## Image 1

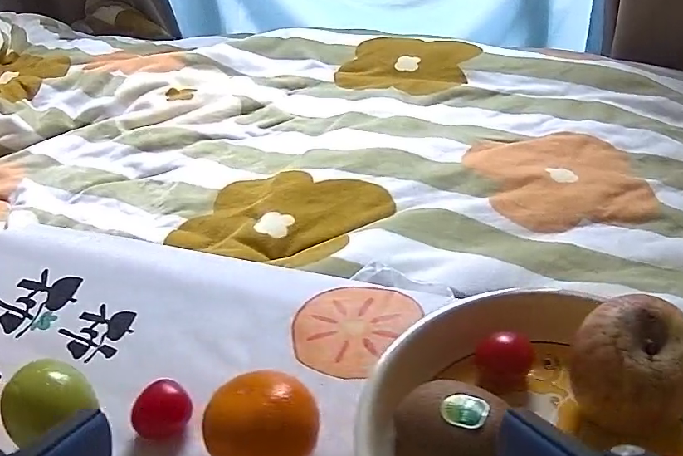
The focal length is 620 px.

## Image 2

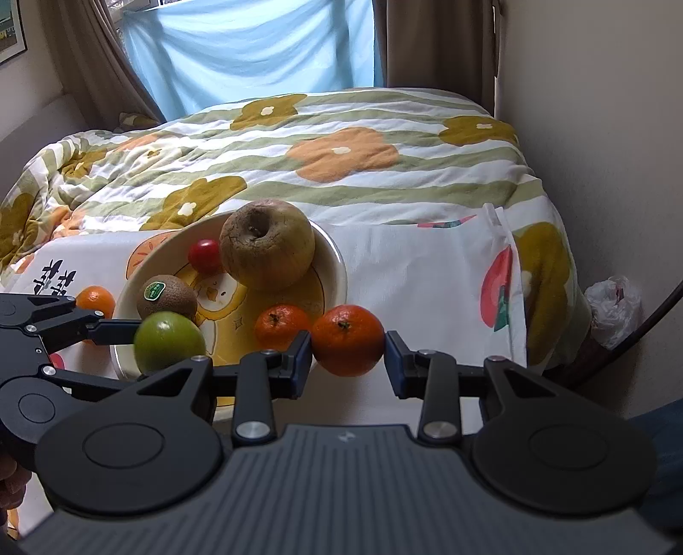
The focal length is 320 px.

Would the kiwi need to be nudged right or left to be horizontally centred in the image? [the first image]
Left.
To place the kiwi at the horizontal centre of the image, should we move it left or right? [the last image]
Right.
